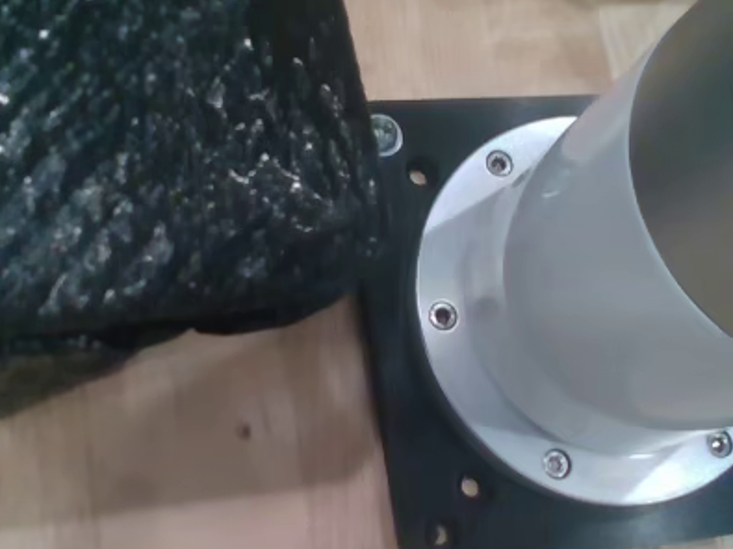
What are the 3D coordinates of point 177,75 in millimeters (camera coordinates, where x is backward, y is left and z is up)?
(-243, 40, 42)

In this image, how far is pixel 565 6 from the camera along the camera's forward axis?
15.59 inches

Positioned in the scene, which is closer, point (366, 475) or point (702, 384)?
point (702, 384)

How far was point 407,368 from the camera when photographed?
0.335 metres

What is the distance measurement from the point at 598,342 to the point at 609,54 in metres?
0.168

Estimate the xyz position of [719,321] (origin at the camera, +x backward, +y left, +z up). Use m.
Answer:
(-0.218, -0.068, -0.009)

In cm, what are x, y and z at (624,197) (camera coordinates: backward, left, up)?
(-23.9, -5.4, 1.6)

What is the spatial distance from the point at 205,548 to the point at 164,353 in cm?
5.6

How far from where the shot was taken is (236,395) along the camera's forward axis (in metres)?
0.324

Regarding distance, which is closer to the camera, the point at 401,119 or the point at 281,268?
the point at 281,268

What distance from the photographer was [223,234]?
0.235 m

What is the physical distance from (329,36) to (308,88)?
1.8cm

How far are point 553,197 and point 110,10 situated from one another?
117mm

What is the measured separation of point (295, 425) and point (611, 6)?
189 millimetres

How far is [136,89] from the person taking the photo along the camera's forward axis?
23.8 cm

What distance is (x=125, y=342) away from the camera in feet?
0.820

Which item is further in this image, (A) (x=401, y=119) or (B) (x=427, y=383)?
(A) (x=401, y=119)

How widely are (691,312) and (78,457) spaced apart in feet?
0.561

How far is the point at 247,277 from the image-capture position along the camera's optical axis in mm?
235

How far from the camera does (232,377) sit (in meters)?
0.325

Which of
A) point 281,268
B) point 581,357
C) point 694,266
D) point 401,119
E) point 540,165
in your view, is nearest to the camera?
point 694,266

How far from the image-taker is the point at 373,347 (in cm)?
33.6

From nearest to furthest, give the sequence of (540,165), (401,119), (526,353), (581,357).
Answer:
(581,357), (526,353), (540,165), (401,119)
